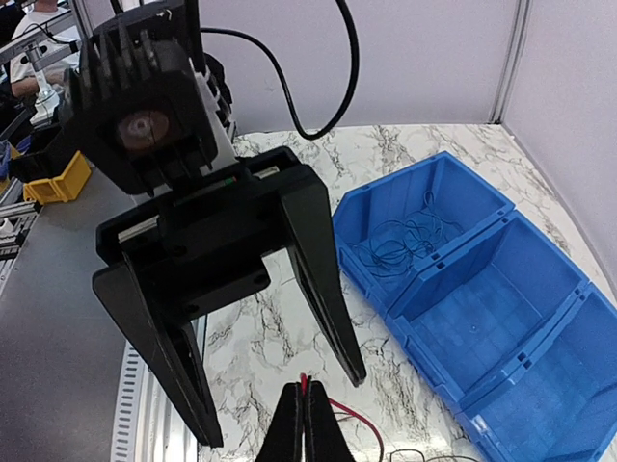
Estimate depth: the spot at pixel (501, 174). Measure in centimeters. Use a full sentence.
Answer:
The spot at pixel (501, 174) appears at a camera distance of 62.4 centimeters.
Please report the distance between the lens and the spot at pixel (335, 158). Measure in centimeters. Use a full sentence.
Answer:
Along the camera's viewing axis, the spot at pixel (335, 158) is 68.4 centimeters out.
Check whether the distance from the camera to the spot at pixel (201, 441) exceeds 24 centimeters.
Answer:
No.
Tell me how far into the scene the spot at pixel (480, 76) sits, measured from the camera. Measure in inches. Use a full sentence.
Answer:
The distance from the camera to the spot at pixel (480, 76) is 28.6 inches.
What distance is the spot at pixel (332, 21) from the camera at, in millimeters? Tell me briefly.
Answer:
The depth of the spot at pixel (332, 21) is 632 millimeters.
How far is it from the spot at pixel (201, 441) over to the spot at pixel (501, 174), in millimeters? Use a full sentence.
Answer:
The actual distance between the spot at pixel (201, 441) and the spot at pixel (501, 174) is close to 731 millimeters.
